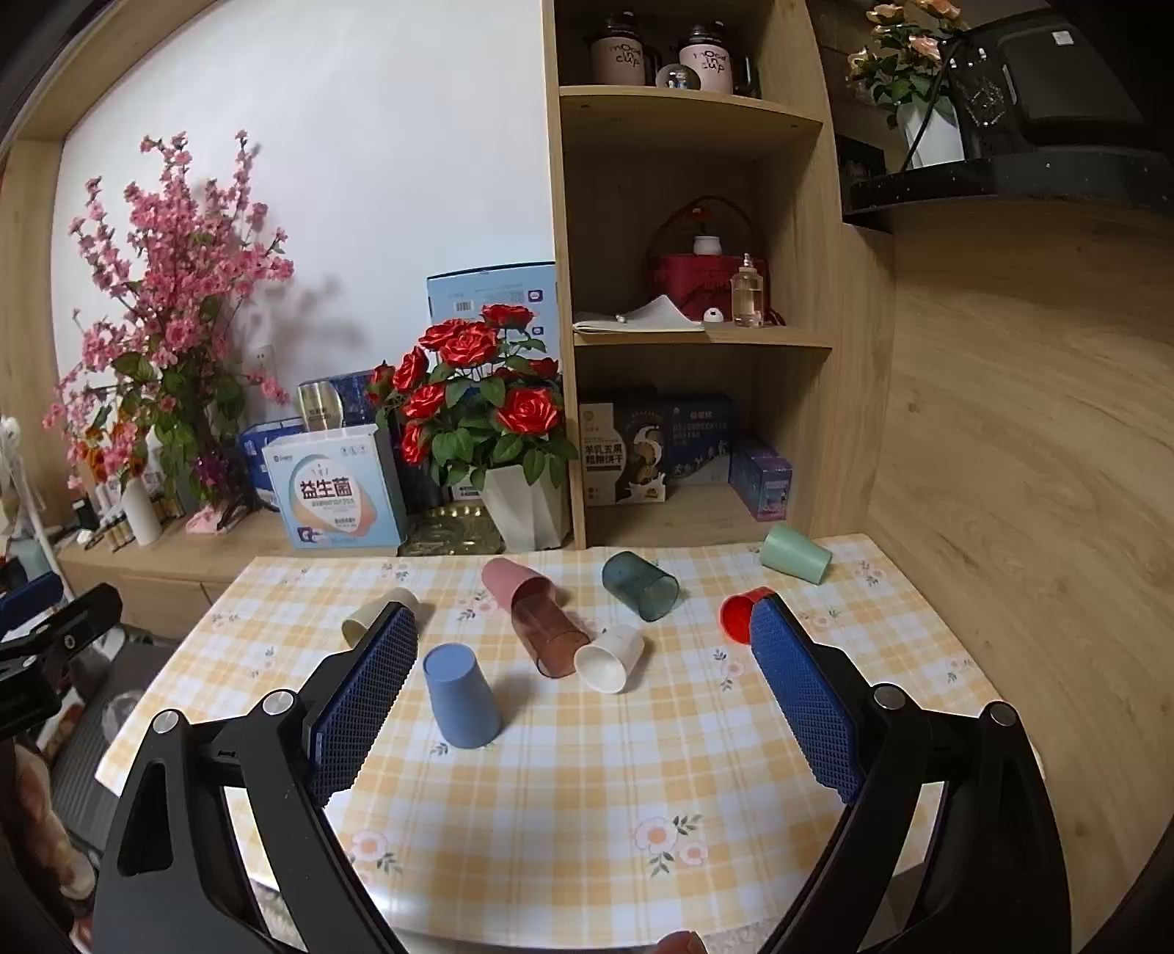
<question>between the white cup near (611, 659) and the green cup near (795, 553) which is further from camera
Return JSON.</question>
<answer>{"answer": "green cup"}</answer>
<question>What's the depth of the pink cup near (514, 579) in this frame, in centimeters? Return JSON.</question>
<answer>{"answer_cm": 58.0}</answer>
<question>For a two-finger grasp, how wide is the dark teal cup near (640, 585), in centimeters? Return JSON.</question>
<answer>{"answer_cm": 7.0}</answer>
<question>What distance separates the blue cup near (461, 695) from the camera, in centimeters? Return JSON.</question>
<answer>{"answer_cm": 38.5}</answer>
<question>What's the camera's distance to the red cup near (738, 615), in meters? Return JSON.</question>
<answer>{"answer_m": 0.547}</answer>
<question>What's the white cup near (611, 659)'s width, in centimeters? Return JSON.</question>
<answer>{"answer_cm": 5.7}</answer>
